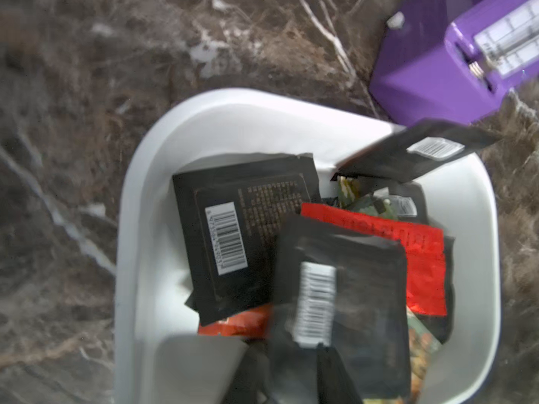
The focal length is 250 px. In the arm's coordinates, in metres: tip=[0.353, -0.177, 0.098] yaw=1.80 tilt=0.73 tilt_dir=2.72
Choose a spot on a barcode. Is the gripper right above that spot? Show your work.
Barcode: pixel (224, 227)
Where the gripper would land: (275, 343)
Offset right in the picture ~ -0.014 m
Offset up in the picture ~ 0.047 m
Picture right, in the arm's axes = (cos(yaw), sin(yaw)) = (cos(1.80), sin(1.80)) = (-0.227, 0.974)
Picture up, in the arm's axes = (-sin(yaw), cos(yaw)) = (-0.974, -0.227)
Move = offset right * picture right + offset up * picture up = -0.014 * (-0.227, 0.974) + 0.047 * (-0.974, -0.227) = (-0.043, -0.024) m
Target = tip + move = (0.353, -0.177) + (-0.043, -0.024) = (0.310, -0.201) m
Length of the move = sqrt((-0.043)**2 + (-0.024)**2) = 0.049 m
Lined up (within 0.02 m)? 0.049 >= 0.02, so no
